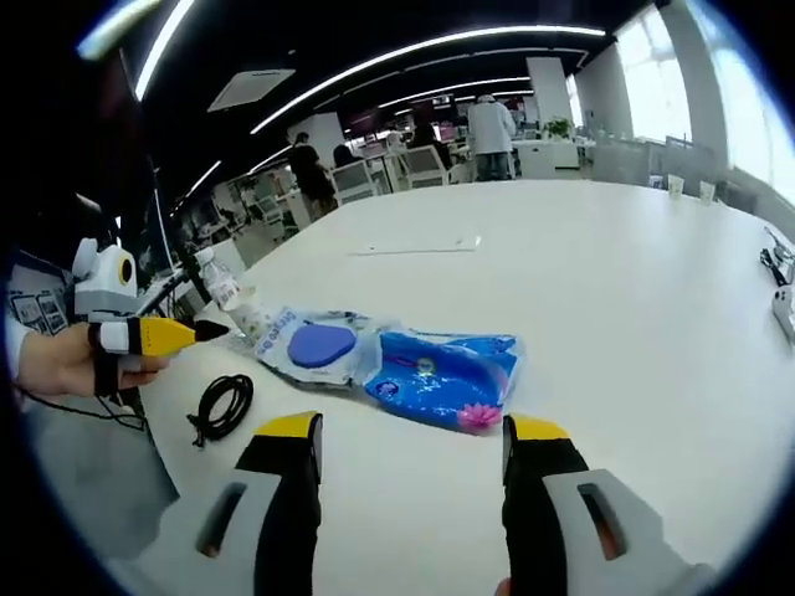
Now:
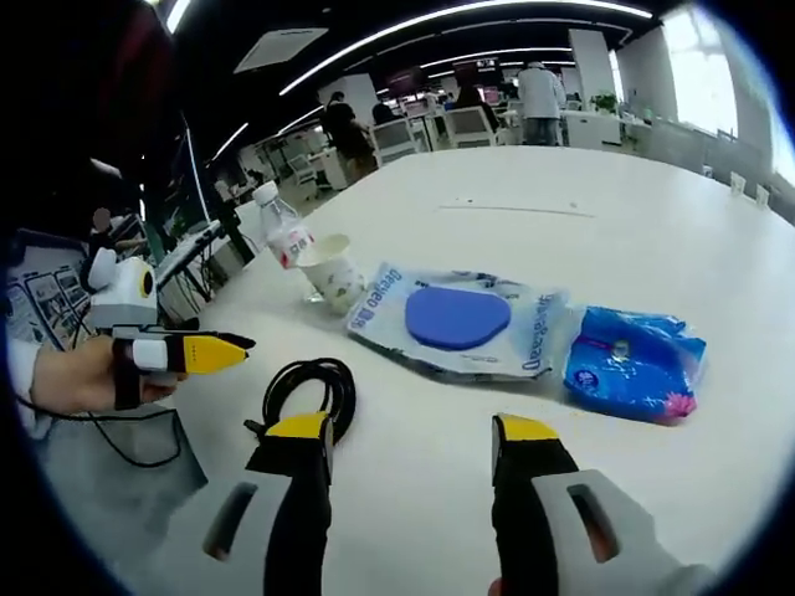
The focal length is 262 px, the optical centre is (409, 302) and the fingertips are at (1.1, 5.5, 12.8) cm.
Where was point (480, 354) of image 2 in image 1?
[323, 370]
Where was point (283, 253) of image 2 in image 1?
[218, 300]
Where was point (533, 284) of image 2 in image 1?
[377, 318]
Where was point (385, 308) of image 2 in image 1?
[281, 340]
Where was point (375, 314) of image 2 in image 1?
[273, 345]
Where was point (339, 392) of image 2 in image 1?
[242, 399]
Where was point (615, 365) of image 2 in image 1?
[419, 379]
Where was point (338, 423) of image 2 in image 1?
[232, 421]
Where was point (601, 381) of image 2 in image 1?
[400, 392]
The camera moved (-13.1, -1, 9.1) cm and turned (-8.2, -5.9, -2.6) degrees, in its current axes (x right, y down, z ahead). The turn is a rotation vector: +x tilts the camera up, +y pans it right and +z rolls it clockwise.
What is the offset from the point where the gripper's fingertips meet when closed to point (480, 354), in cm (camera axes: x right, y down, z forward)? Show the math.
In image 1: (323, 370)
Lens distortion: too large to triangulate
Depth by eye ≈ 21.3 cm
Right of the camera ≈ 5.9 cm
Down from the camera ≈ 4.4 cm
Offset = (right, down, depth) - fingertips = (5.9, 4.4, 21.3) - (1.1, 5.5, 12.8) = (4.8, -1.1, 8.5) cm
Would the fingertips close on that exact spot? no
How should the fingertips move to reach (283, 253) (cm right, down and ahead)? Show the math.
In image 1: (218, 300)
Lens distortion: too large to triangulate
Depth by eye ≈ 29.8 cm
Right of the camera ≈ -15.8 cm
Down from the camera ≈ -6.1 cm
Offset = (right, down, depth) - fingertips = (-15.8, -6.1, 29.8) - (1.1, 5.5, 12.8) = (-16.9, -11.6, 17.0) cm
Would the fingertips close on that exact spot? no
